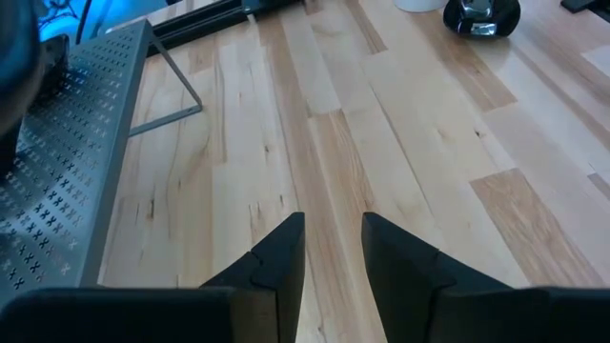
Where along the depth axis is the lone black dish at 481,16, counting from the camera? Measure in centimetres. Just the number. 37
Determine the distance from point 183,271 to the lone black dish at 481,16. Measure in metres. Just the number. 0.45
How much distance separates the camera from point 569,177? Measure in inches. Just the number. 11
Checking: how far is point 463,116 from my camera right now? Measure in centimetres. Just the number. 33
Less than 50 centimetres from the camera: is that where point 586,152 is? Yes
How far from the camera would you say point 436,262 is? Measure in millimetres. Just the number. 69
